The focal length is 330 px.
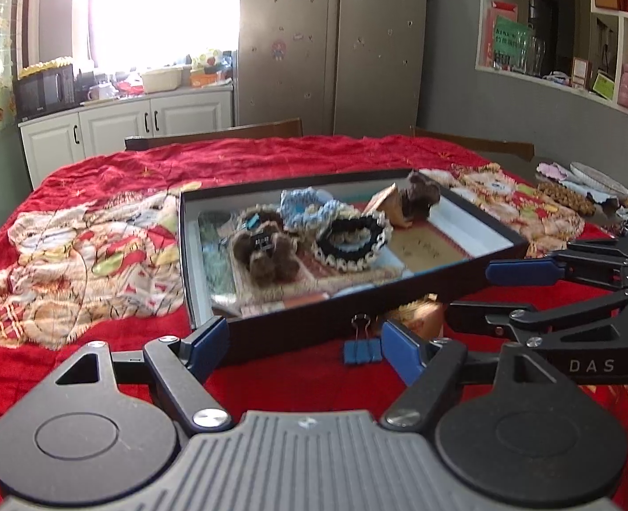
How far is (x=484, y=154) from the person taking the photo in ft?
2.575

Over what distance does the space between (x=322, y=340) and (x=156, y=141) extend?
2.375 ft

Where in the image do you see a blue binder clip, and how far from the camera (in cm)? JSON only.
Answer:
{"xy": [360, 350], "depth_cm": 22.0}

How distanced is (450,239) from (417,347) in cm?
27.4

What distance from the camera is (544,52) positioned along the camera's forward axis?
909 mm

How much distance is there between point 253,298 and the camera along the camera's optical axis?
25.8 cm

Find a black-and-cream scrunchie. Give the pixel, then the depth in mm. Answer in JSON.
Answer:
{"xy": [352, 238], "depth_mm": 318}

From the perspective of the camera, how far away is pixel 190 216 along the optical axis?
0.349 metres

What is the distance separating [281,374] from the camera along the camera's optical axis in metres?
0.207

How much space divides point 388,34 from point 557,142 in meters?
0.929

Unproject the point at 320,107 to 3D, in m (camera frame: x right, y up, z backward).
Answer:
(0.031, 0.679, -1.421)

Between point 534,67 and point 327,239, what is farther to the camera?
point 534,67

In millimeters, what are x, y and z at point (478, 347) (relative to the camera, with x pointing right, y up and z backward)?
(128, -72, -228)

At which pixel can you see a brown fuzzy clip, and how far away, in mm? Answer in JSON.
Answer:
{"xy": [264, 249], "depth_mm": 266}

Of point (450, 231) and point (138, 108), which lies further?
point (138, 108)

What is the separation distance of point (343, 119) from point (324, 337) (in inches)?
56.74

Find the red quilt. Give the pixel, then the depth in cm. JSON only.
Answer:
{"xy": [312, 156], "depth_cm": 57.3}

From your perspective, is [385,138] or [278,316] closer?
[278,316]

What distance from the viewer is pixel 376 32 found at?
127.6cm

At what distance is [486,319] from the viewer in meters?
0.157

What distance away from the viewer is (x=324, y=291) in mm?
272
